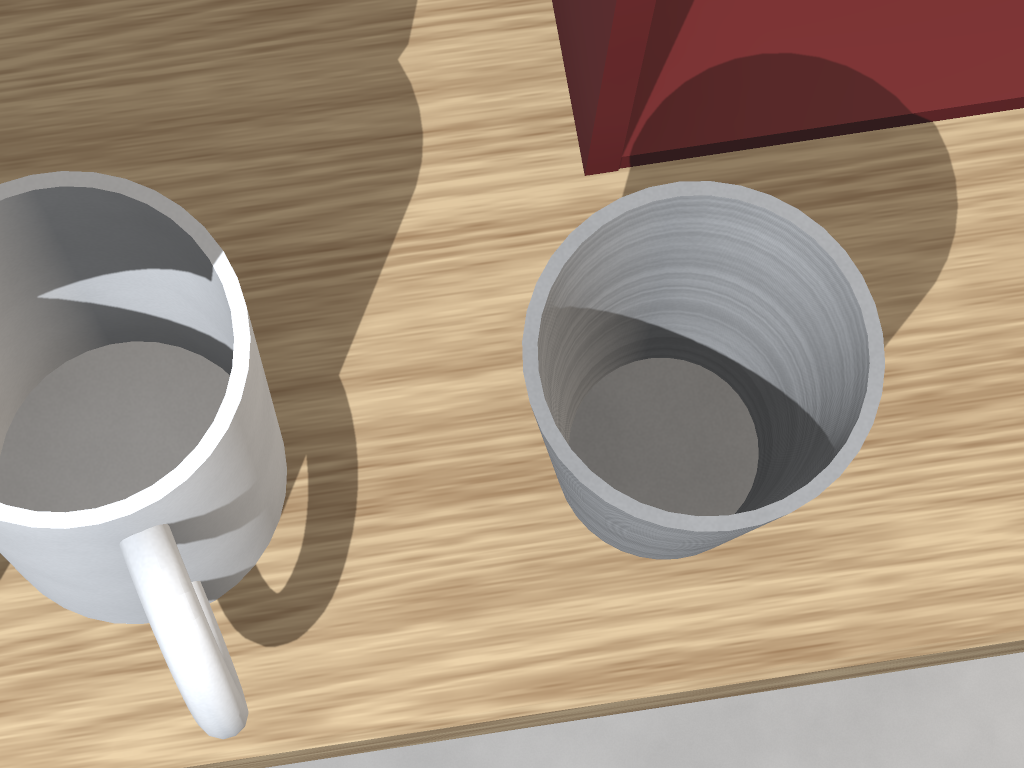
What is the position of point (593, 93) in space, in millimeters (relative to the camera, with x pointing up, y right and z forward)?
(64, 18, 516)

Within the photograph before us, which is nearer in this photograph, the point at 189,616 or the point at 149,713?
the point at 189,616

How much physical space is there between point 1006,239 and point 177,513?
22.2 centimetres

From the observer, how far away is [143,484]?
530 millimetres

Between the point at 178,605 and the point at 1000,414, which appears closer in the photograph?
the point at 178,605

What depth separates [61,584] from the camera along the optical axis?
0.483m

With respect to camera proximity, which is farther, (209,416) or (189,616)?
(209,416)

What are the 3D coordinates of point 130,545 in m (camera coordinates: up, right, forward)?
(-0.030, -0.071, 0.436)

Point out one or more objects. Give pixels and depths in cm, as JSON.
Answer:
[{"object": "cup", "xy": [699, 365], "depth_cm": 54.1}]

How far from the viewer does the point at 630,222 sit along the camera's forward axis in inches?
18.45

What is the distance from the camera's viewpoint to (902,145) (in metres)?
0.561

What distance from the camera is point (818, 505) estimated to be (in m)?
0.538

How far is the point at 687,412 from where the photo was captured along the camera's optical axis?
1.767 ft

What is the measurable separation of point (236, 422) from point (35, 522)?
0.040m

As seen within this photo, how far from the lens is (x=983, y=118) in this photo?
1.848 ft

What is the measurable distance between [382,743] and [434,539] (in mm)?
48

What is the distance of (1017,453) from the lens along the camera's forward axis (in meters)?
0.543

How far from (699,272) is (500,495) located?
0.247 feet
